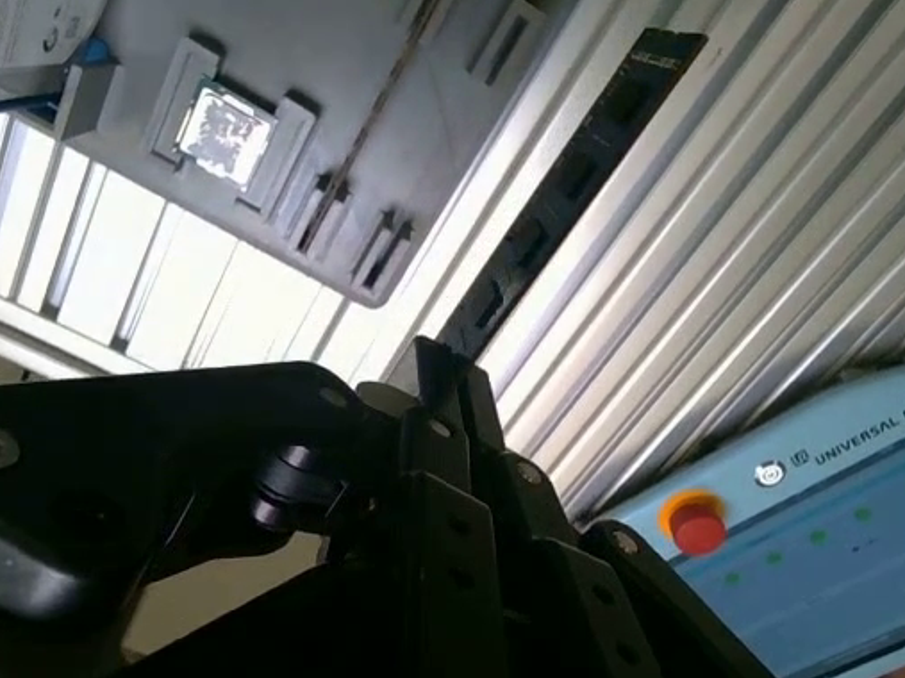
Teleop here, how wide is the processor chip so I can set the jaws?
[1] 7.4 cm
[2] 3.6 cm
2

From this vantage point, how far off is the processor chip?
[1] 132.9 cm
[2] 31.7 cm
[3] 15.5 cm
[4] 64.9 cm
2

